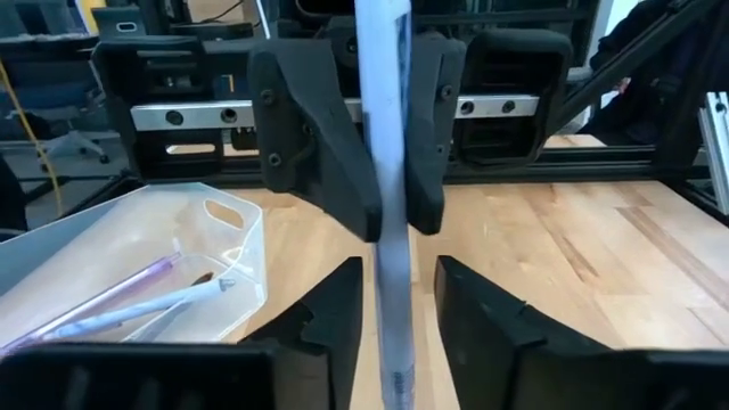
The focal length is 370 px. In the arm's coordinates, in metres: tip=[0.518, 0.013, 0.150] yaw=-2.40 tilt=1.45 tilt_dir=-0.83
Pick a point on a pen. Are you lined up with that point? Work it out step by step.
Pen: pixel (385, 228)
Spot straight below the gripper: (402, 273)
Gap right in the picture ≈ -0.004 m
Gap up in the picture ≈ -0.002 m
Picture right, in the arm's axes = (cos(yaw), sin(yaw)) = (cos(-2.40), sin(-2.40)) = (-0.737, -0.675)
Picture up, in the arm's axes = (-sin(yaw), cos(yaw)) = (0.675, -0.737)
Move = gap right × picture right + gap up × picture up = -0.004 × (-0.737, -0.675) + (-0.002) × (0.675, -0.737) = (0.002, 0.004) m
New position = tip + move = (0.518, 0.013) + (0.002, 0.004) = (0.520, 0.017) m
Length of the move = √(0.002² + 0.004²) = 0.004 m
Lined up (within 0.02 m)? 0.004 < 0.02, so yes
